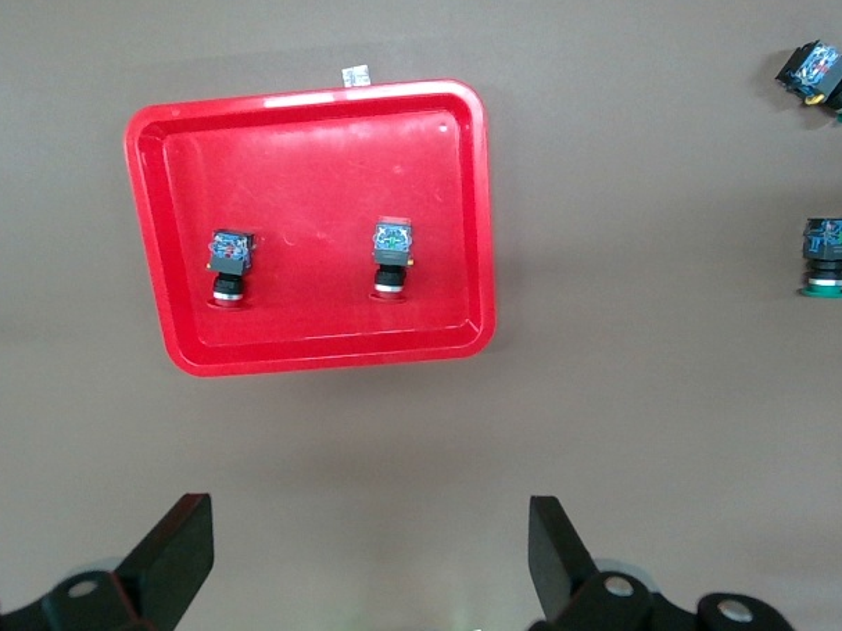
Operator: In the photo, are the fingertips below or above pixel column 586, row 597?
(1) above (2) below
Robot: (1)
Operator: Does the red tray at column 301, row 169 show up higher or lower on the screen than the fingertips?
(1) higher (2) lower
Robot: (1)
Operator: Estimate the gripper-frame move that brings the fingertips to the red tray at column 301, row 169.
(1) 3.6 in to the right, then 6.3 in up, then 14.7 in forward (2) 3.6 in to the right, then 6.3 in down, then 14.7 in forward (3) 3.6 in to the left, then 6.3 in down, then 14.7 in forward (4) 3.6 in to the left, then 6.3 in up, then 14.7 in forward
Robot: (4)
